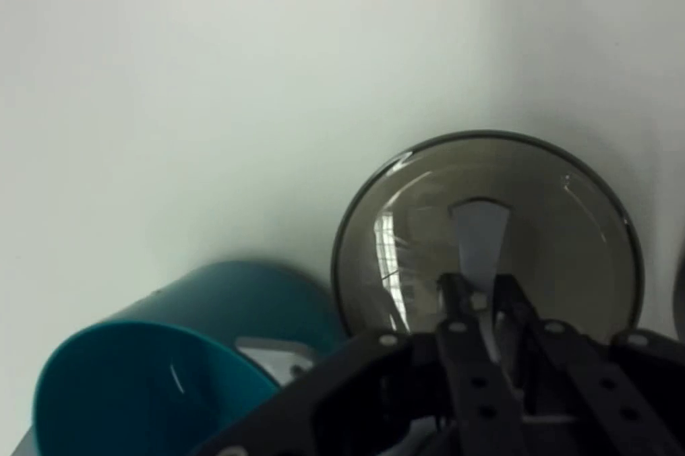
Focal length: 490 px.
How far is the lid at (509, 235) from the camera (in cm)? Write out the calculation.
Actual size: about 11.2 cm
Edges: (339, 230), (635, 239)
Size in pixels = sqrt((635 - 339)^2 + (239 - 230)^2) = 296 px
Distance = focal length * actual size / size in pixels = 490 * 11.2 / 296 = 18.5 cm
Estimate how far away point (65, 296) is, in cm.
27.0
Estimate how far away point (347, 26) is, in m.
0.203
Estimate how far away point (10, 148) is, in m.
0.249
